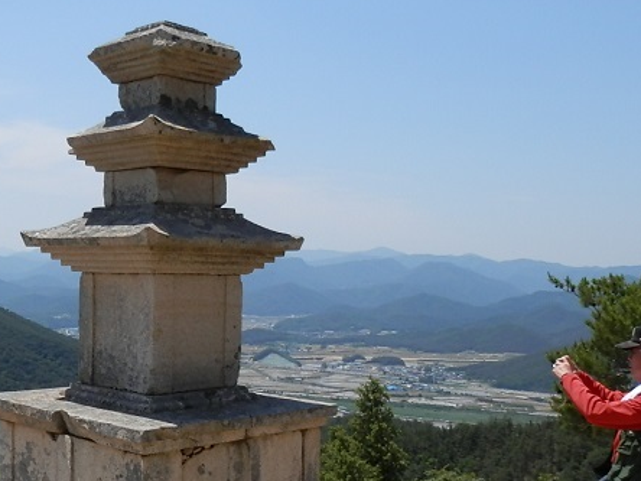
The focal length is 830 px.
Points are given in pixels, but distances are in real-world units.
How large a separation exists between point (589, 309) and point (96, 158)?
35.1ft

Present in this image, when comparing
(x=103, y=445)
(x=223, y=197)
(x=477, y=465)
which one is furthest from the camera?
(x=477, y=465)

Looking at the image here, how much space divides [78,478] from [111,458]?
537 mm

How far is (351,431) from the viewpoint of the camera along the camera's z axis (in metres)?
22.4

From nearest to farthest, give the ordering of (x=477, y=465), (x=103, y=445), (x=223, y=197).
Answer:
(x=103, y=445), (x=223, y=197), (x=477, y=465)

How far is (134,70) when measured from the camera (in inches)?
306

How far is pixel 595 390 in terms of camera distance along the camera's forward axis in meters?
4.75

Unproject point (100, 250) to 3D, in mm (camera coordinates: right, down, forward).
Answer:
(-1982, 91, 7276)

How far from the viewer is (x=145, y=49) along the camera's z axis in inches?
298

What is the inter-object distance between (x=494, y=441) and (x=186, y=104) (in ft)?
102

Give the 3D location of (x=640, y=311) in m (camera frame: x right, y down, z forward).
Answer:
(5.26, 1.19, 14.24)

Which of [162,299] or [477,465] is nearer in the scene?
[162,299]

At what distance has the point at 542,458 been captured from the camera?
31.6 meters

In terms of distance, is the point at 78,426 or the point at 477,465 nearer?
the point at 78,426

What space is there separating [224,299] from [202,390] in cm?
87

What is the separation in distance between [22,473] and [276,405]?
246 centimetres

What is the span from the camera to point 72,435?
6951 millimetres

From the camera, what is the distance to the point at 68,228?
762 centimetres

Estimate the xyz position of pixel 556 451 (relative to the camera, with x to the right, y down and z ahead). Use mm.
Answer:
(8797, 7946, 31825)

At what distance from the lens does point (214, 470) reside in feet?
22.6

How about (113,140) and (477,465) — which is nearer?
(113,140)

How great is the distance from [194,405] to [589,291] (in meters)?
10.4

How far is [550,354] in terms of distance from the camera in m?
14.2
